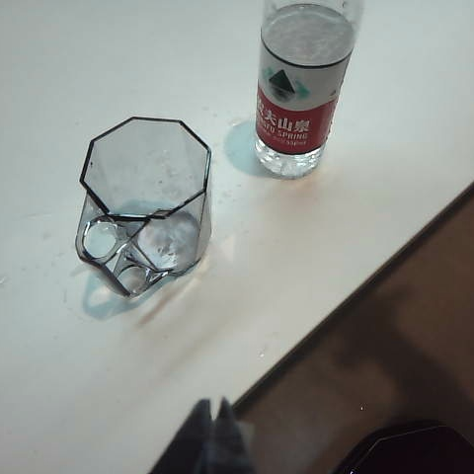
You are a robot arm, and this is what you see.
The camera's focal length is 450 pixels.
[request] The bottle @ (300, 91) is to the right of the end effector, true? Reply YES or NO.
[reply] YES
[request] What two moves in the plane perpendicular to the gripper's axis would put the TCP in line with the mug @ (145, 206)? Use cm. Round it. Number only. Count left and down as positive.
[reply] [+9, +8]
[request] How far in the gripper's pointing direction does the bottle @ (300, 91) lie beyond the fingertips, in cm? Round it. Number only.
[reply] 27
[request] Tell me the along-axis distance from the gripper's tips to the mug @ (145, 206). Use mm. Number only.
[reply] 280
